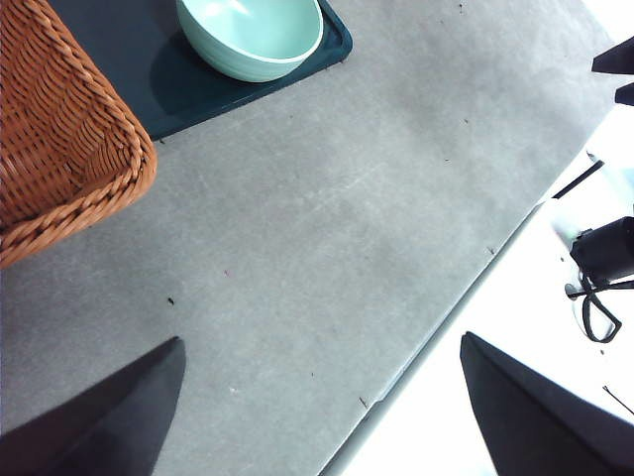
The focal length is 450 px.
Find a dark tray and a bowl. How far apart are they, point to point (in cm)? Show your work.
Dark tray: at (133, 39), depth ≈ 35.7 cm
Bowl: at (254, 40), depth ≈ 40.8 cm
Difference in the image plane ≈ 9.0 cm
Depth difference = 40.8 − 35.7 = 5.1 cm
Straight-line distance = √(difference in the image plane² + depth difference²) = √(9.0² + 5.1²) = 10.3 cm
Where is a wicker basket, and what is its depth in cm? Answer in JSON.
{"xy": [77, 158], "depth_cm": 28.8}
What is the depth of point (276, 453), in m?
0.298
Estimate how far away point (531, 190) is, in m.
0.533
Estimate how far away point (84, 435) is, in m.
0.079
